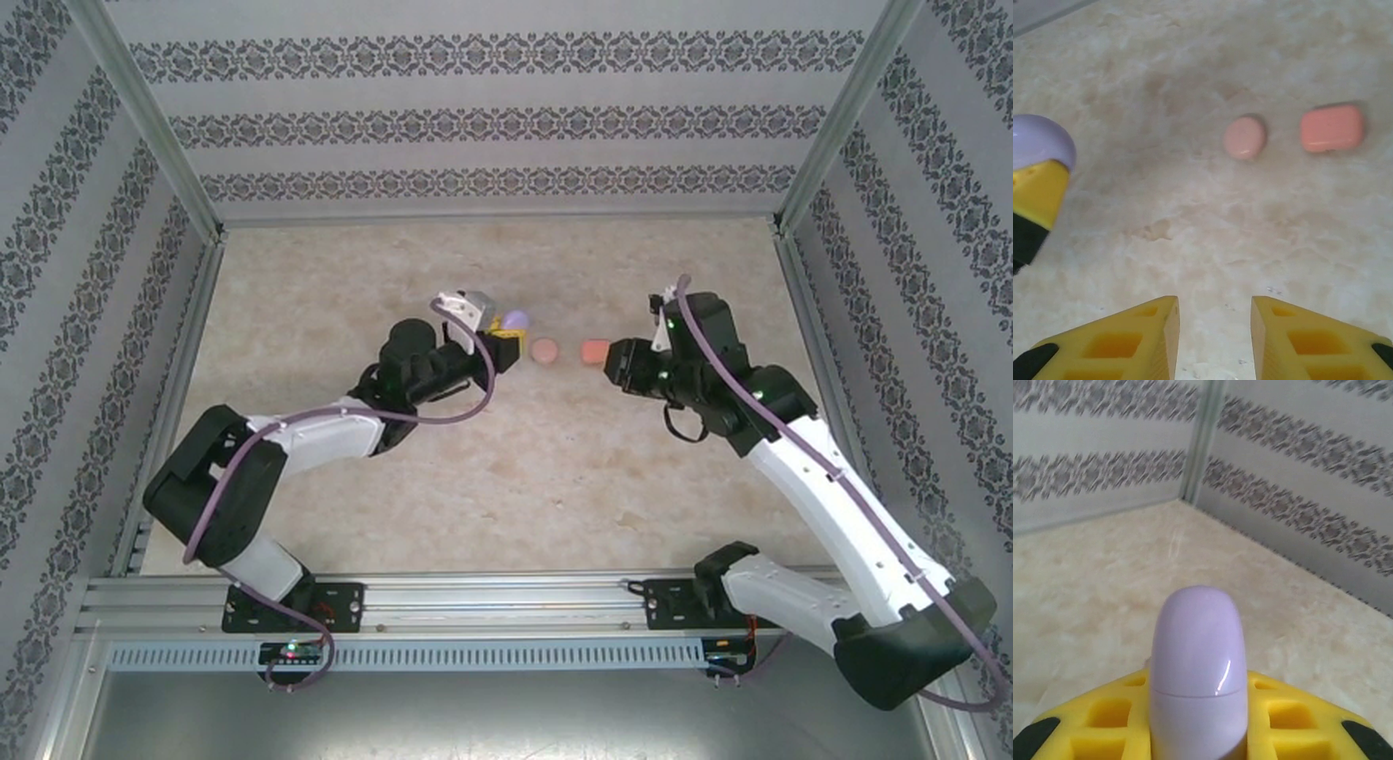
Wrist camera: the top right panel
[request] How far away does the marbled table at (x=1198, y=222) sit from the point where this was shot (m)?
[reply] ~0.369 m
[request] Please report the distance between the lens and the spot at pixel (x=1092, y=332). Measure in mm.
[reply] ~70 mm
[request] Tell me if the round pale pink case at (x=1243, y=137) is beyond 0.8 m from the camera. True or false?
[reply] False
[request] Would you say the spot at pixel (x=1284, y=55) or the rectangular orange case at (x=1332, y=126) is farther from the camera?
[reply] The spot at pixel (x=1284, y=55)
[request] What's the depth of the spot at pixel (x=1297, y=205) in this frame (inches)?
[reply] ~12.5 in
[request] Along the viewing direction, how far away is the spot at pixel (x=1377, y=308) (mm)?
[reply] ~263 mm
